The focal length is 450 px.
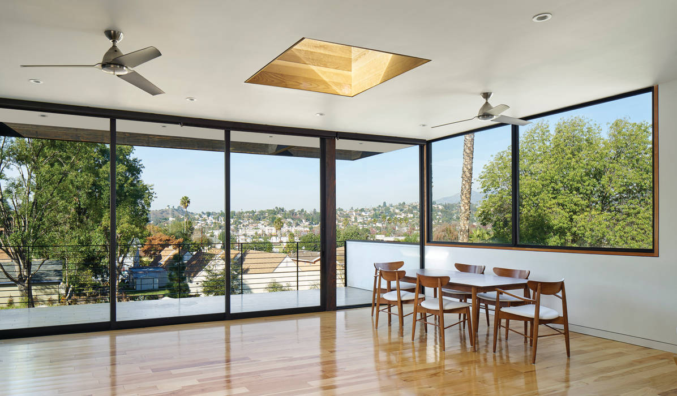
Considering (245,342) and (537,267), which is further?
(537,267)

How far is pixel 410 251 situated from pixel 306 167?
7.96ft

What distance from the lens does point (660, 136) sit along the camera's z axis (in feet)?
15.6

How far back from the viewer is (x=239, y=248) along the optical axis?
6.54 m

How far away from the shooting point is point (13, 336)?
5211mm

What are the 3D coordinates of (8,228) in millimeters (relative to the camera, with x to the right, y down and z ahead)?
(-3909, 366, 5281)

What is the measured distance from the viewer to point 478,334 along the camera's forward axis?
5.41m

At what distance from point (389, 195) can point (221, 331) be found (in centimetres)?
360

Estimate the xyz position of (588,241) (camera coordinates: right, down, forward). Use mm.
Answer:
(3077, 540, 5484)

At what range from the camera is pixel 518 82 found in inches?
184

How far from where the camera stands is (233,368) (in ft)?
13.6

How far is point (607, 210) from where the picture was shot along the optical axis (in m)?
5.30

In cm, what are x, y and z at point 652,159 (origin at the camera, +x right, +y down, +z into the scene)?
(345, -43, 489)

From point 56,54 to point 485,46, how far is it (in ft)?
11.8

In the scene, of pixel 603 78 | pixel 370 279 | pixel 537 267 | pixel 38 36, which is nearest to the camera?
pixel 38 36

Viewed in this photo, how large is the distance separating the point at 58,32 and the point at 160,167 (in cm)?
291

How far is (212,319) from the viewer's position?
6.25m

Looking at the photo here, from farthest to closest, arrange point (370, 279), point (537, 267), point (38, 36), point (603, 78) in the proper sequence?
point (370, 279) → point (537, 267) → point (603, 78) → point (38, 36)

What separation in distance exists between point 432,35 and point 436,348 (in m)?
3.21

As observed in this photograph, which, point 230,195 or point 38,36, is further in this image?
point 230,195

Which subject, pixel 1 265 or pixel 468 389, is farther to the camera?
pixel 1 265

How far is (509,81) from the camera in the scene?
4.65m

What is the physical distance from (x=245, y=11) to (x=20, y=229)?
167 inches
